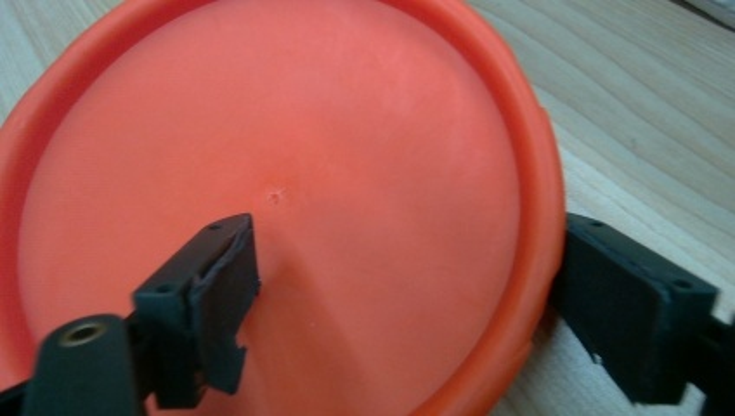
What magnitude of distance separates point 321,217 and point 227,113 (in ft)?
0.16

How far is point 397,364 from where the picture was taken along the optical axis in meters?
0.08

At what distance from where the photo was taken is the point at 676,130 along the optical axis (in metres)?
0.12

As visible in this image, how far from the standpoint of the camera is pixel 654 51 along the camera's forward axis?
13.6cm

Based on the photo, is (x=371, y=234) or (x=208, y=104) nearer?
(x=371, y=234)

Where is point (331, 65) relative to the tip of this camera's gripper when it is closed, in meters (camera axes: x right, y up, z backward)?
(-0.019, 0.052, -0.002)

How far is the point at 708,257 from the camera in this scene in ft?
0.34

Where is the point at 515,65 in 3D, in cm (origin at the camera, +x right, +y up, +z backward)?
(3.8, 3.7, -9.5)

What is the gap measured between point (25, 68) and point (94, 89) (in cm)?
4.8

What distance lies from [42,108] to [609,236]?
0.534ft

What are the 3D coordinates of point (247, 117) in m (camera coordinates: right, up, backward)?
(-0.036, 0.028, -0.114)

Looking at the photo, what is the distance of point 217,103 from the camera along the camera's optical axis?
0.388 ft

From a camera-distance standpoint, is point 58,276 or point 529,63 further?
point 529,63

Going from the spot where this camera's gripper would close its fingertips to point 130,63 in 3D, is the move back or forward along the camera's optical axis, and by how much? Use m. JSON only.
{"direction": "forward", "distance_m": 0.019}

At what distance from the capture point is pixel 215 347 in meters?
0.07

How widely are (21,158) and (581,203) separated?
0.552 feet

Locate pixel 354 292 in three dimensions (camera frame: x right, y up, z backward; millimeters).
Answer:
(-3, -22, -98)

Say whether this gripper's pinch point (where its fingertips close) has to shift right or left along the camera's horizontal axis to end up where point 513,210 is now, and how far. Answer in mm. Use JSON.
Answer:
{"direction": "right", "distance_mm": 26}

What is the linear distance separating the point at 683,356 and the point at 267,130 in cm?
10.6

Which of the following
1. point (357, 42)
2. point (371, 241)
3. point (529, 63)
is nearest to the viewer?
point (371, 241)

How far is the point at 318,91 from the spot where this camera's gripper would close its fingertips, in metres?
0.05

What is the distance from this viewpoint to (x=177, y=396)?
6.4cm

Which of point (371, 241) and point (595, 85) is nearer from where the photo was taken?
point (371, 241)

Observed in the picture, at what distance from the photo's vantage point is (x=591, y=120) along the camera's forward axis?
0.407 feet

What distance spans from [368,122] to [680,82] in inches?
4.42

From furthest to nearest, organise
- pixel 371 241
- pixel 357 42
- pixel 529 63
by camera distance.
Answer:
pixel 529 63 → pixel 357 42 → pixel 371 241

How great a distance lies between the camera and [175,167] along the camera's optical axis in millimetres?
109
